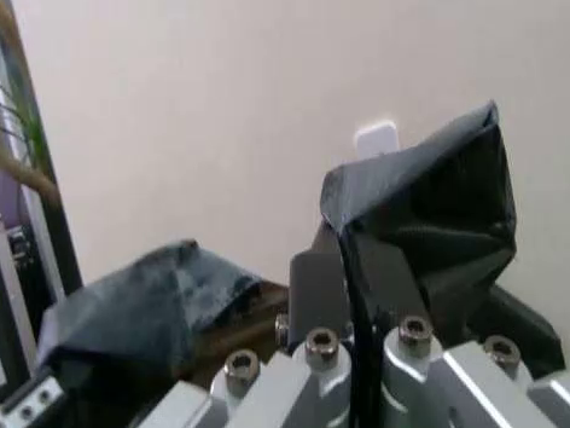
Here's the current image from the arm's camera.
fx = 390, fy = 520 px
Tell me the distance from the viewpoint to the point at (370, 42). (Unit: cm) 45.1 cm
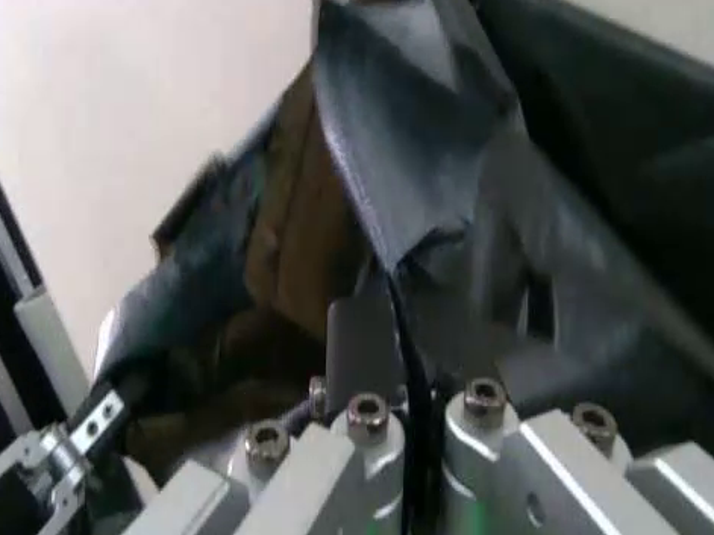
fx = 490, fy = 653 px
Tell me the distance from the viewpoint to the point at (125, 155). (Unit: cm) 53.4 cm
